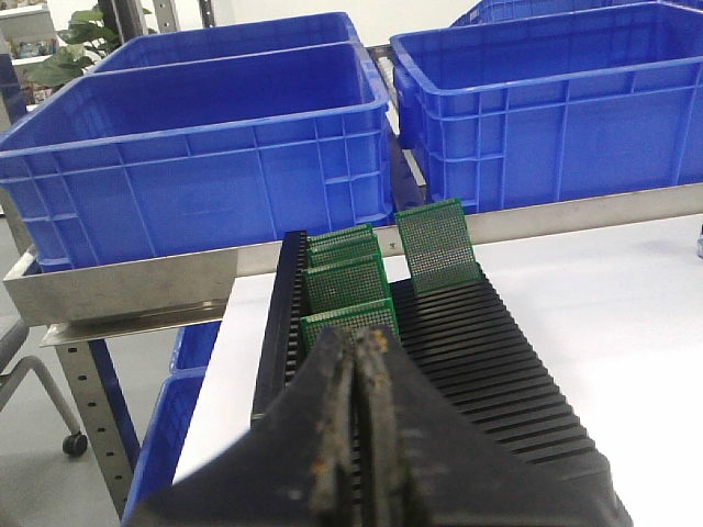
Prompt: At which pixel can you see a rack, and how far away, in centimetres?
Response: <493, 350>, 38 centimeters

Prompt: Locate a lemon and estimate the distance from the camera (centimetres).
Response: I can't see the lemon here.

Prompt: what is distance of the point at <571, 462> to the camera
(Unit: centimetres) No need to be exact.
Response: 28 centimeters

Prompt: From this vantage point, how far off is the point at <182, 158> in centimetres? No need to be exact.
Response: 56 centimeters

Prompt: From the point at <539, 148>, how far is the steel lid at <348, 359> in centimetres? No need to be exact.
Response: The camera can't see the steel lid from here.

